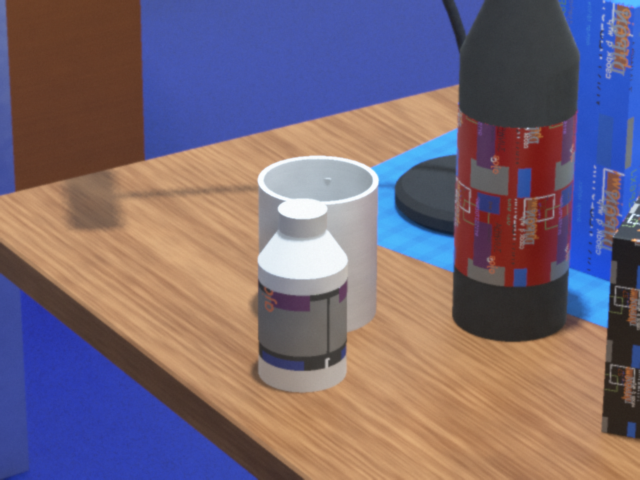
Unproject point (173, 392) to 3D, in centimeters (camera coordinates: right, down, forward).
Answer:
(-9.3, 9.7, 159.6)

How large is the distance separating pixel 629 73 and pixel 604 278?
0.15 metres

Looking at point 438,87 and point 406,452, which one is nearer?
point 406,452

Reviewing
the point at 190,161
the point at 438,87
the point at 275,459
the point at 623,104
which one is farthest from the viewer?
the point at 438,87

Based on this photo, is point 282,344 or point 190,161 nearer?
point 282,344

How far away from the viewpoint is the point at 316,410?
154.8 centimetres

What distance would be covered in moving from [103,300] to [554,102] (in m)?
0.34

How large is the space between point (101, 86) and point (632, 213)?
2.66 meters

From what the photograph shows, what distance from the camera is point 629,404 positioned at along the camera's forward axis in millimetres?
1509

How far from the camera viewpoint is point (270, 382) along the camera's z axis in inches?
62.03

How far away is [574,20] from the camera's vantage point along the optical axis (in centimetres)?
166.2

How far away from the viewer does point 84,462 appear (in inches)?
131.37

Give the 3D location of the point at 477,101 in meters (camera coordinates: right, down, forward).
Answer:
(0.099, -0.087, 1.574)

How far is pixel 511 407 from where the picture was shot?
155.2cm

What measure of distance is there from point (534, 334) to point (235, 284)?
214 mm

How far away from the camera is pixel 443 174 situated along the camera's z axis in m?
1.84

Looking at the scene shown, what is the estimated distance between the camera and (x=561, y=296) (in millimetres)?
1638
